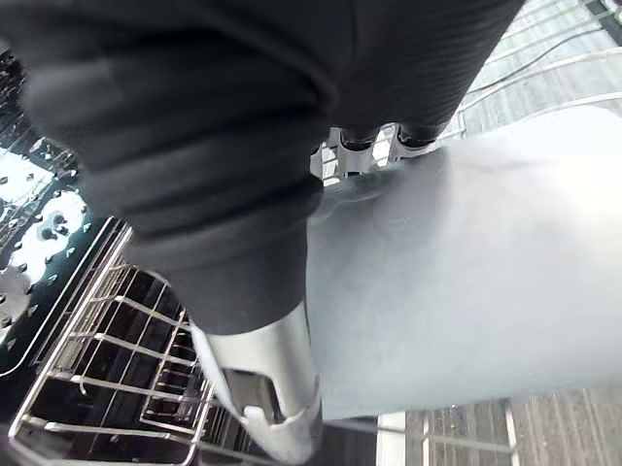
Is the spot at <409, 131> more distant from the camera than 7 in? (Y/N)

N

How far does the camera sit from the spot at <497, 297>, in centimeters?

roughly 7.9 cm

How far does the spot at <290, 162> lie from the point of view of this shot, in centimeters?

roughly 5.4 cm

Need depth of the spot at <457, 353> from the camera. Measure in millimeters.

roughly 81 mm

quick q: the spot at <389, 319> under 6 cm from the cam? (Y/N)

N

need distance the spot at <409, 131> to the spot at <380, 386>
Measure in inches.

roughly 3.3 in

